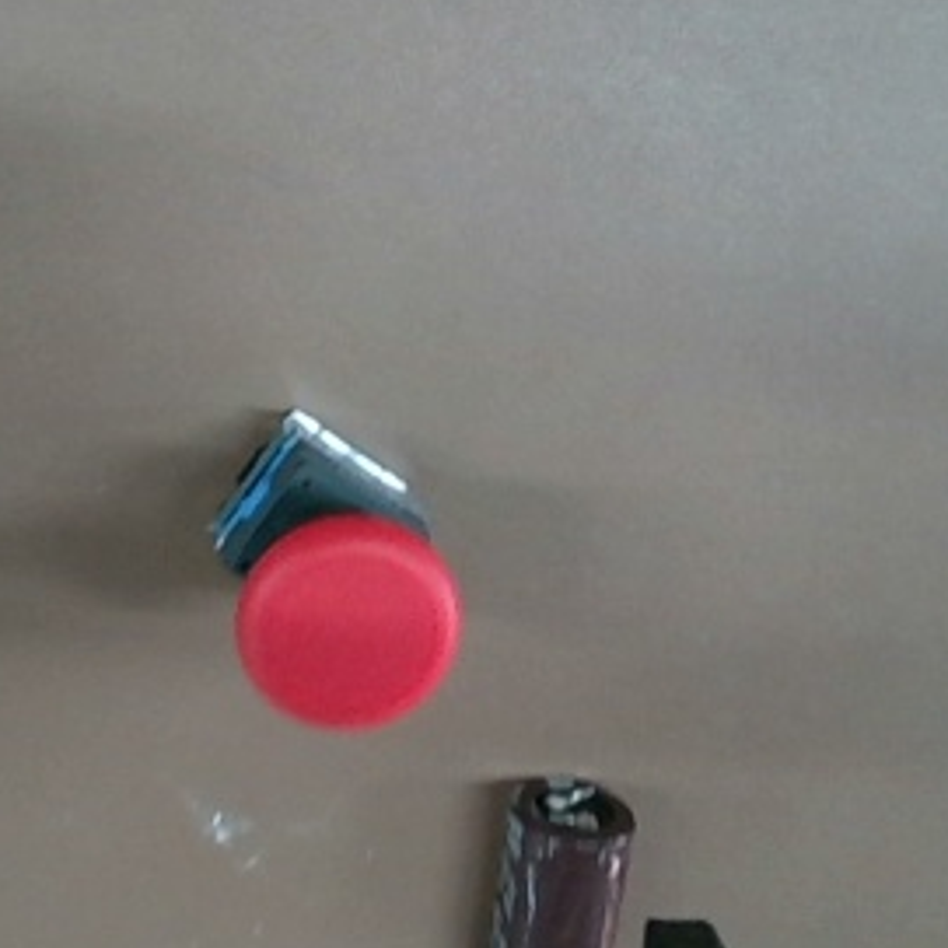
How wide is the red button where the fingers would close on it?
0.04 meters
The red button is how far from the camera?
0.23 meters
